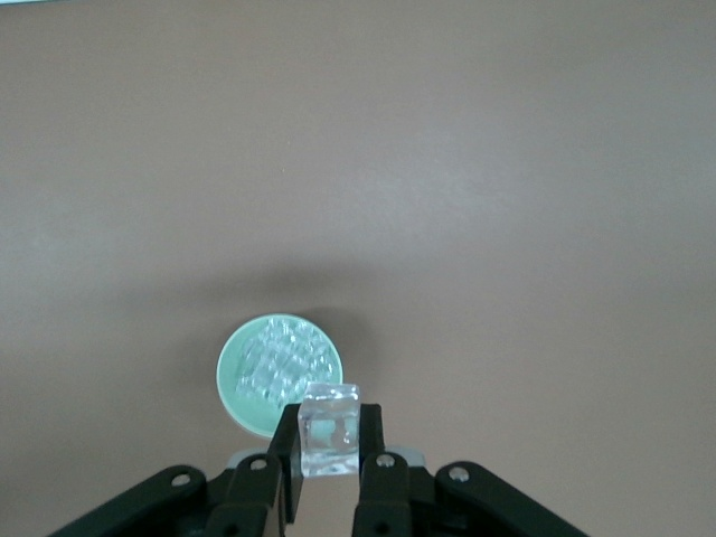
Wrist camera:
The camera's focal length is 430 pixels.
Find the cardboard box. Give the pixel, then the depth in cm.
not in this picture

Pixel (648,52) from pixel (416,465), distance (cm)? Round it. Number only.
56

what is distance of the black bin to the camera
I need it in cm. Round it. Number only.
not found

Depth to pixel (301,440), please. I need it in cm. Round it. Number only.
14

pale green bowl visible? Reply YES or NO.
YES

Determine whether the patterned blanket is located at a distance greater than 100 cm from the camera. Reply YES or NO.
no patterned blanket visible

